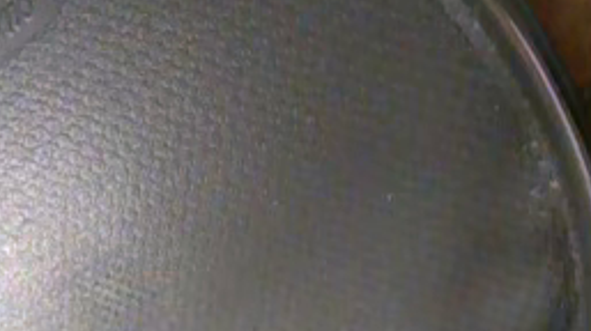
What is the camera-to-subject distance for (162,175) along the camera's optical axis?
259 mm

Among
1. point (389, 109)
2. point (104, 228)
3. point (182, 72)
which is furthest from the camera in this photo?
point (104, 228)

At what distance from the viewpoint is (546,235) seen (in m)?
0.211

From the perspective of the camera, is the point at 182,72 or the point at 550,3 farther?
the point at 182,72

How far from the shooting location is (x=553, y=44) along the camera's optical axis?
0.199 meters

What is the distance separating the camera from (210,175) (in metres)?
0.251

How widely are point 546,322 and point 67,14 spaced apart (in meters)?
0.182

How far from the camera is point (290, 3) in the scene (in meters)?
0.224

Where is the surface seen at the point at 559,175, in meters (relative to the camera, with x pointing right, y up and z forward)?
(0.075, -0.003, 0.204)

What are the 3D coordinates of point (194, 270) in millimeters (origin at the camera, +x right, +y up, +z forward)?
(-34, -37, 264)

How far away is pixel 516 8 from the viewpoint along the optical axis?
0.625 ft

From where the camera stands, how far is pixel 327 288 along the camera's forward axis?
245mm

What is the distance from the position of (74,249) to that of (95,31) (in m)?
0.081

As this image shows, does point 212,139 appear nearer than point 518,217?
No

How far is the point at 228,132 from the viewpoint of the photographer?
0.244 meters

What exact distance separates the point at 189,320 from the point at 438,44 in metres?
0.134

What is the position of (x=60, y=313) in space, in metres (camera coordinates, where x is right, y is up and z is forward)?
(-0.088, -0.057, 0.295)

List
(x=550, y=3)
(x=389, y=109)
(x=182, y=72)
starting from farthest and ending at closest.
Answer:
(x=182, y=72)
(x=389, y=109)
(x=550, y=3)

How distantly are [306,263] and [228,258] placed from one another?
0.094ft

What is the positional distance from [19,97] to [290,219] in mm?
106

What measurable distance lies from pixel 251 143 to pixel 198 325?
0.073m

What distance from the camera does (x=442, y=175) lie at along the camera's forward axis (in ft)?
0.717

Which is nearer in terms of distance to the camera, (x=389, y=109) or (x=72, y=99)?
(x=389, y=109)
